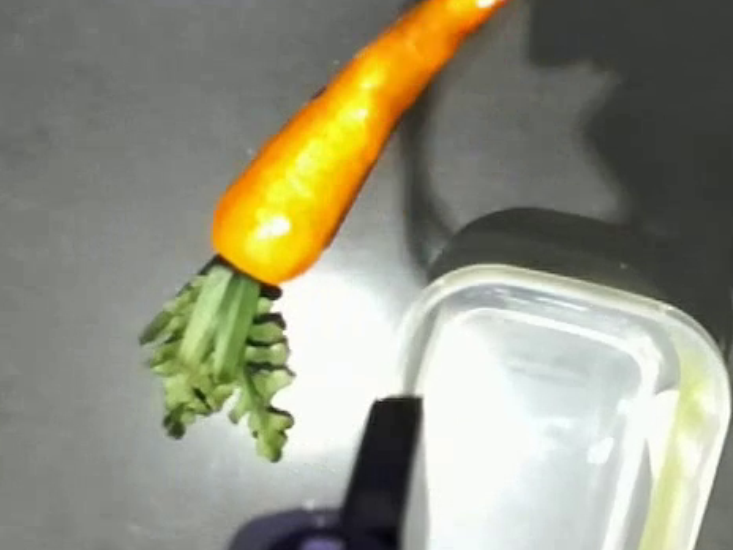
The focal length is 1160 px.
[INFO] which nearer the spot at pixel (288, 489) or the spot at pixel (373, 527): spot at pixel (373, 527)
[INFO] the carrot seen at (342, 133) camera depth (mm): 404
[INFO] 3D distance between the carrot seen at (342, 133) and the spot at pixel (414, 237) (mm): 55
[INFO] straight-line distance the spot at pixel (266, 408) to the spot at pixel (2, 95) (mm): 148
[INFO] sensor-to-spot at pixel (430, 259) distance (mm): 438
